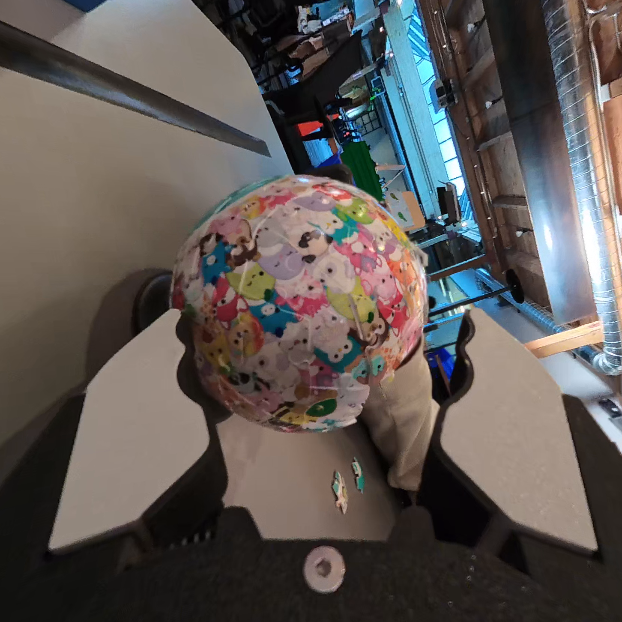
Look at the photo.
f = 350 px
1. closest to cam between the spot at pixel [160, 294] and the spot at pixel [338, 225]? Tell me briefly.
Should be the spot at pixel [338, 225].
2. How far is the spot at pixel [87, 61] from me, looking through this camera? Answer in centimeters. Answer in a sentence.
The camera is 21.1 centimeters from the spot at pixel [87, 61].
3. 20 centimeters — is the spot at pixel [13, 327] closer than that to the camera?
Yes.
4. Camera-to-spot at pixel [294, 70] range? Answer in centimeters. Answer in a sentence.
It's about 399.3 centimeters away.
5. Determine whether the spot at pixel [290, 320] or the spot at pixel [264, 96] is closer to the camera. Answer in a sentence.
The spot at pixel [290, 320] is the nearer one.
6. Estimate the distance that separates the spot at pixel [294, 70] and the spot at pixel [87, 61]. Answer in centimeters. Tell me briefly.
roughly 453.7 centimeters
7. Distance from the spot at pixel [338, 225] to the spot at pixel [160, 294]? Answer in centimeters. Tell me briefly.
Approximately 11.1 centimeters.
